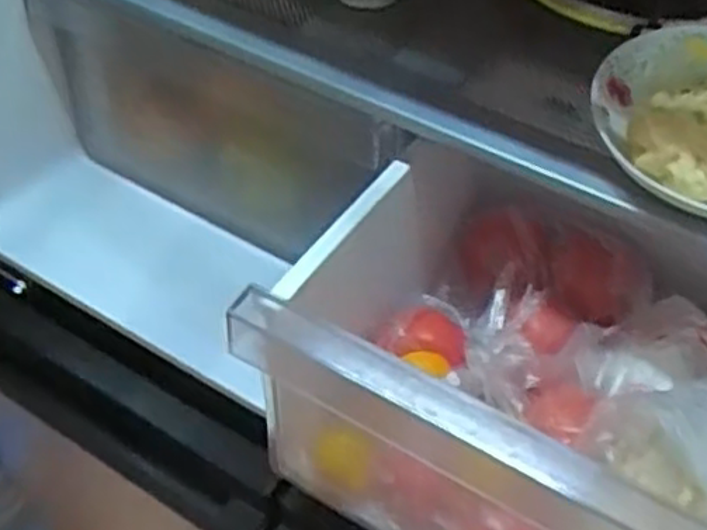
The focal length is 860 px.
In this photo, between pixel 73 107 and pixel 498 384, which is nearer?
pixel 498 384

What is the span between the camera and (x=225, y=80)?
65.0 centimetres

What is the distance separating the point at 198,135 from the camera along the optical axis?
0.747 metres

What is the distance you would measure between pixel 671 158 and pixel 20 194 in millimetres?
602

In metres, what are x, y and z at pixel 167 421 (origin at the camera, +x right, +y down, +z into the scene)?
(-0.153, 0.129, 0.740)

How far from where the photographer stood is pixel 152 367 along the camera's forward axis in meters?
0.738

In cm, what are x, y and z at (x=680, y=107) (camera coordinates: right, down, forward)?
(18.4, -8.8, 46.6)

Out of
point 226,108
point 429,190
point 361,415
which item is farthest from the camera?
point 226,108

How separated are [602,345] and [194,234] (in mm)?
383

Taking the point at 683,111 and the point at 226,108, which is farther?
the point at 226,108

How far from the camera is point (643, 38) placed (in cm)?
54.3

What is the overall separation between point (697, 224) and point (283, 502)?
381 millimetres

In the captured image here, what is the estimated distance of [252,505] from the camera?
2.267 ft

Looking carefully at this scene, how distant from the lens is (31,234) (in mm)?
805

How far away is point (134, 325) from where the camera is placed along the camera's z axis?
72.7cm

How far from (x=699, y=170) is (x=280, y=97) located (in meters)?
0.301

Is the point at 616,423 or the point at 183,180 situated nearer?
the point at 616,423

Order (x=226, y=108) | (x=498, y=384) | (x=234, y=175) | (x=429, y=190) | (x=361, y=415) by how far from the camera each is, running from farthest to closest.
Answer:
(x=234, y=175), (x=226, y=108), (x=429, y=190), (x=498, y=384), (x=361, y=415)

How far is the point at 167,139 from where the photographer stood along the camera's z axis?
779mm

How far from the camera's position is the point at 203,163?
777mm

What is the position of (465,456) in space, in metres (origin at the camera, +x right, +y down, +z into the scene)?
(0.057, 0.095, 0.433)

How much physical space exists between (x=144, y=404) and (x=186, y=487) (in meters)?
0.080

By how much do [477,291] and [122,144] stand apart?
36.5cm
